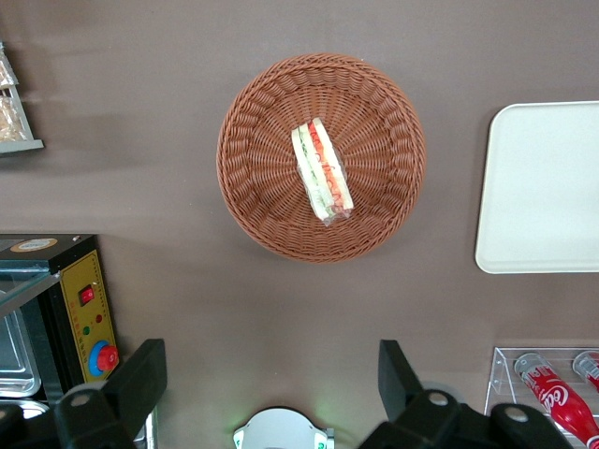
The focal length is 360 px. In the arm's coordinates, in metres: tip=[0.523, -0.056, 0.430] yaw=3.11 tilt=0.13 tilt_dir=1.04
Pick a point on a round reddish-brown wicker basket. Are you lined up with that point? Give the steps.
Round reddish-brown wicker basket: pixel (369, 117)
Where the gripper would land: (309, 187)
Offset right in the picture ≈ 0.088 m
Offset up in the picture ≈ 0.104 m
Picture right, in the arm's axes = (cos(yaw), sin(yaw)) = (cos(3.11), sin(3.11)) = (-1.000, 0.032)
Picture up, in the arm's axes = (-sin(yaw), cos(yaw)) = (-0.032, -1.000)
Move = offset right · picture right + offset up · picture up = 0.088 · (-1.000, 0.032) + 0.104 · (-0.032, -1.000) = (-0.091, -0.101) m
Goal = tip + move = (0.523, -0.056) + (-0.091, -0.101) = (0.432, -0.157) m
Distance to move = √((-0.091)² + (-0.101)²) = 0.136 m
Lined up (within 0.02 m)? 0.136 ≥ 0.02, so no
